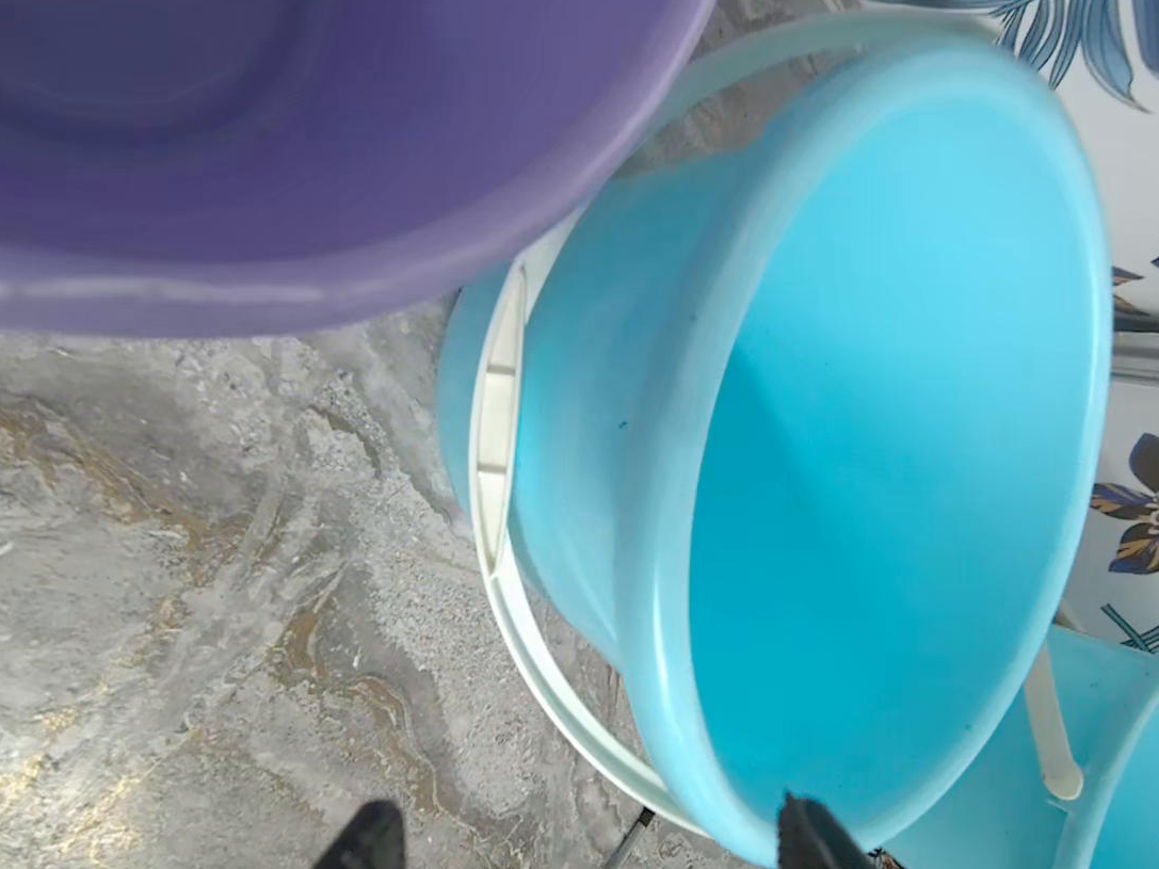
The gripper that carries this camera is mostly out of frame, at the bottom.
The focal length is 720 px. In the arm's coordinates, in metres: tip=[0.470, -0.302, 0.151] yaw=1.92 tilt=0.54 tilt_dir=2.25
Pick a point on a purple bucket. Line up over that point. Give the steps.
Purple bucket: pixel (125, 84)
Where the gripper would land: (331, 443)
Error right in the picture ≈ -0.046 m
Error up in the picture ≈ 0.114 m
Picture right, in the arm's axes = (cos(yaw), sin(yaw)) = (cos(1.92), sin(1.92)) = (-0.342, 0.940)
Picture up, in the arm's axes = (-sin(yaw), cos(yaw)) = (-0.940, -0.342)
Move = error right · picture right + error up · picture up = -0.046 · (-0.342, 0.940) + 0.114 · (-0.940, -0.342) = (-0.091, -0.082) m
Goal = tip + move = (0.470, -0.302) + (-0.091, -0.082) = (0.379, -0.384) m
Distance to move = √((-0.091)² + (-0.082)²) = 0.122 m
Already lined up (within 0.02 m)? 0.122 ≥ 0.02, so no
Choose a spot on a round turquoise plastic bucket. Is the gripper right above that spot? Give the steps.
Round turquoise plastic bucket: pixel (815, 386)
Where the gripper would land: (331, 443)
Error right in the picture ≈ 0.199 m
Error up in the picture ≈ 0.007 m
Picture right, in the arm's axes = (cos(yaw), sin(yaw)) = (cos(1.92), sin(1.92)) = (-0.342, 0.940)
Picture up, in the arm's axes = (-sin(yaw), cos(yaw)) = (-0.940, -0.342)
Move = error right · picture right + error up · picture up = 0.199 · (-0.342, 0.940) + 0.007 · (-0.940, -0.342) = (-0.075, 0.185) m
Goal = tip + move = (0.470, -0.302) + (-0.075, 0.185) = (0.395, -0.117) m
Distance to move = √((-0.075)² + 0.185²) = 0.200 m
Lined up (within 0.02 m)? 0.200 ≥ 0.02, so no
